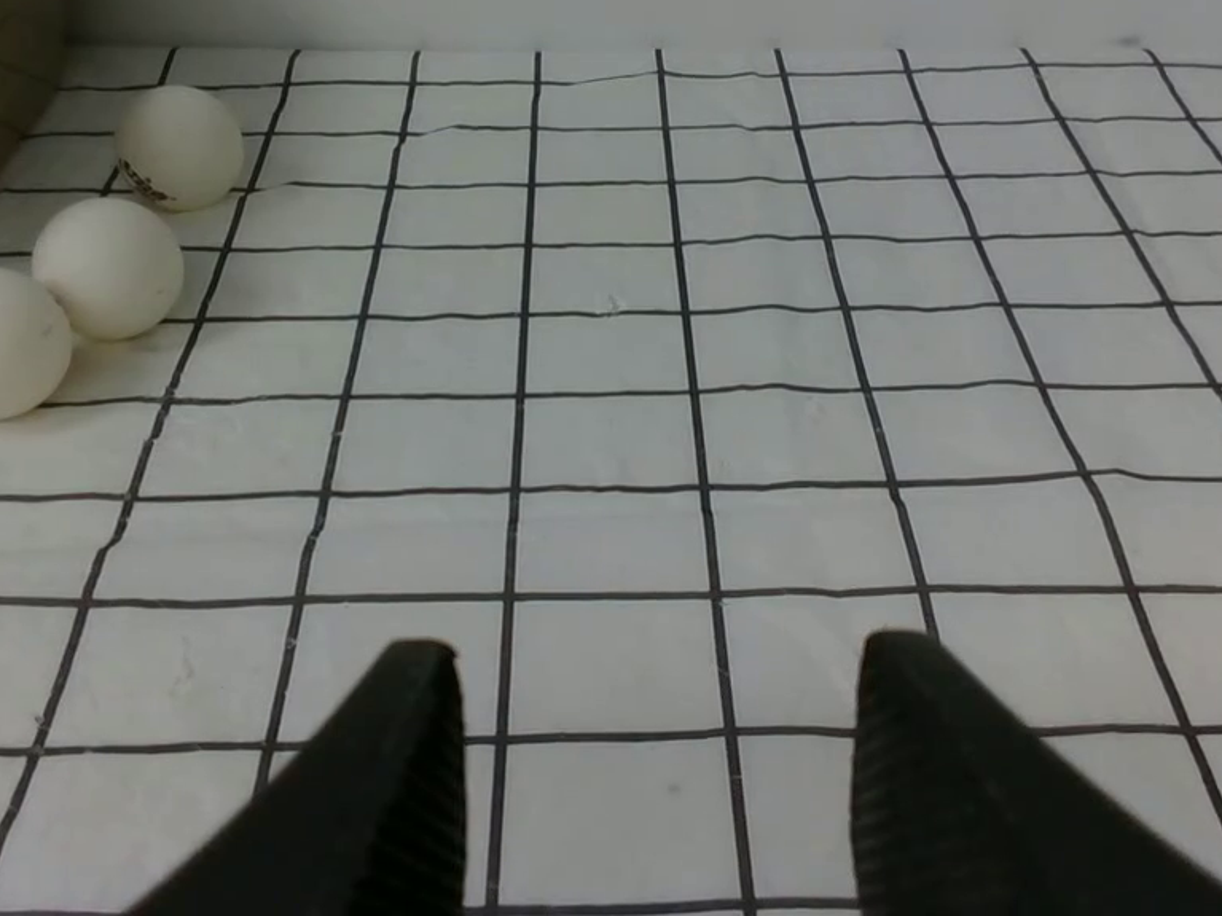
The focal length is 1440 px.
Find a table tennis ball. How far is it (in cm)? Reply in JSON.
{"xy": [179, 140], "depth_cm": 47.1}
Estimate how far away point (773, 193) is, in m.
0.50
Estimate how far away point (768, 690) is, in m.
0.32
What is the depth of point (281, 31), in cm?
59.4
